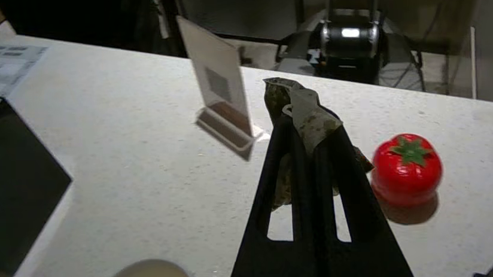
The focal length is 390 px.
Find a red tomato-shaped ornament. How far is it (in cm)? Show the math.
Pixel: (407, 167)
Edge pixels: (405, 207), (408, 133)
Size in the image = √((408 - 405)² + (207 - 133)²) = 74 px
Actual size ≈ 8.2 cm
Depth = focal length · actual size / size in the image = 390 · 8.2 / 74 = 43.2 cm
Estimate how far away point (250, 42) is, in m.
2.02
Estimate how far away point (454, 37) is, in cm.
157.7
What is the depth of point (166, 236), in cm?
45.1
